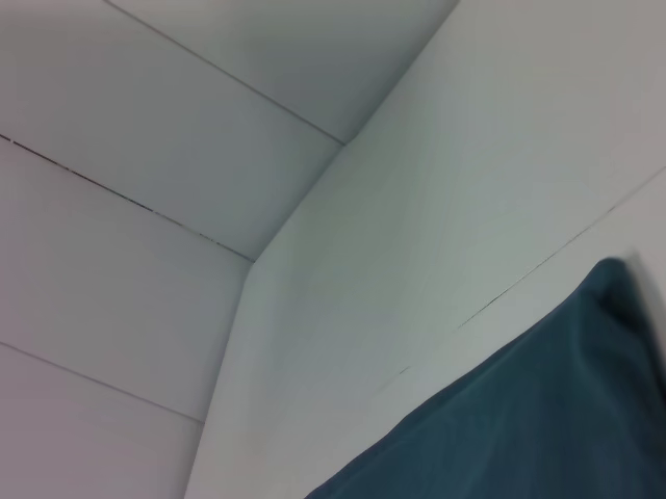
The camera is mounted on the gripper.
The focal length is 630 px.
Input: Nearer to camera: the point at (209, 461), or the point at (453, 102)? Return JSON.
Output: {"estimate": "point at (453, 102)"}
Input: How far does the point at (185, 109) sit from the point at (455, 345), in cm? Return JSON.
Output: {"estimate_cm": 77.1}
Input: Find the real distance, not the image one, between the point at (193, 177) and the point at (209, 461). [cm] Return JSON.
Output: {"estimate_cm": 52.7}
